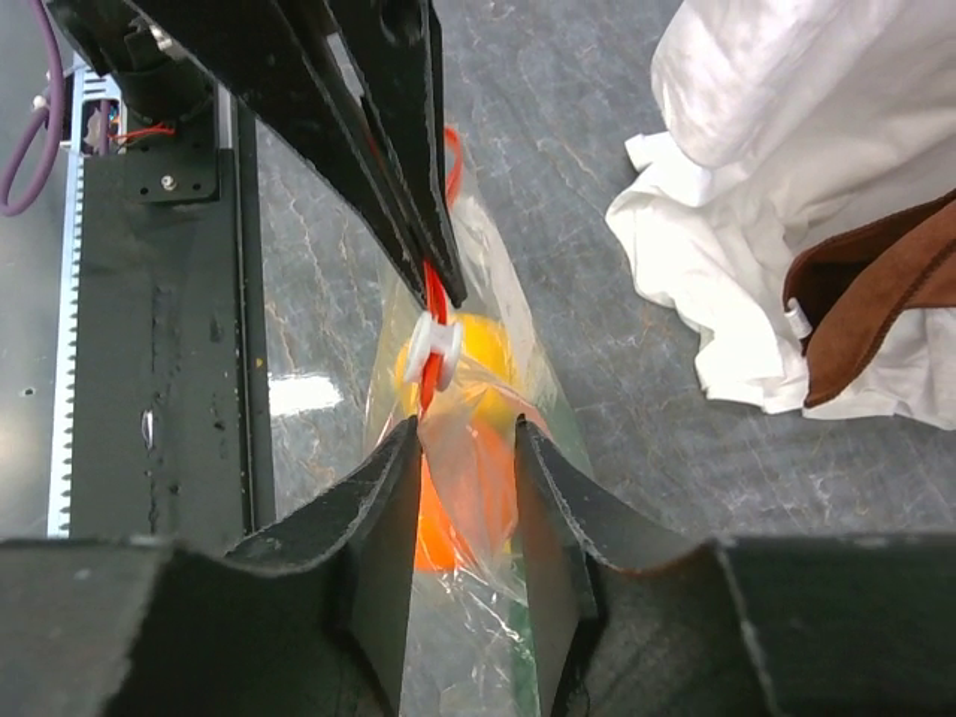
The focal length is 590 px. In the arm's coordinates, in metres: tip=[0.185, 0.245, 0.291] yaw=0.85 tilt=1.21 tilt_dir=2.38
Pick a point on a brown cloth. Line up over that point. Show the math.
Brown cloth: at (858, 280)
Spot straight below the gripper: (432, 520)
Offset right in the picture ~ 0.240 m
Offset up in the picture ~ 0.125 m
Picture right, in the arm's axes = (cos(yaw), sin(yaw)) = (cos(0.85), sin(0.85)) = (0.660, 0.751)
Picture up, in the arm's axes = (-sin(yaw), cos(yaw)) = (-0.751, 0.660)
Move = offset right * picture right + offset up * picture up = 0.240 * (0.660, 0.751) + 0.125 * (-0.751, 0.660) = (0.065, 0.263) m
Goal = tip + move = (0.185, 0.245) + (0.065, 0.263) = (0.250, 0.508) m
Distance to move = sqrt(0.065**2 + 0.263**2) = 0.271 m
Lined up already (within 0.02 m)? 0.271 >= 0.02, so no
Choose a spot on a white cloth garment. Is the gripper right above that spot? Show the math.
White cloth garment: at (808, 111)
Spot straight below the gripper: (432, 520)
Offset right in the picture ~ 0.209 m
Offset up in the picture ~ 0.218 m
Picture right, in the arm's axes = (cos(yaw), sin(yaw)) = (cos(0.85), sin(0.85)) = (0.660, 0.751)
Picture up, in the arm's axes = (-sin(yaw), cos(yaw)) = (-0.751, 0.660)
Move = offset right * picture right + offset up * picture up = 0.209 * (0.660, 0.751) + 0.218 * (-0.751, 0.660) = (-0.026, 0.301) m
Goal = tip + move = (0.185, 0.245) + (-0.026, 0.301) = (0.159, 0.546) m
Distance to move = sqrt((-0.026)**2 + 0.301**2) = 0.302 m
Lined up (within 0.02 m)? 0.302 >= 0.02, so no
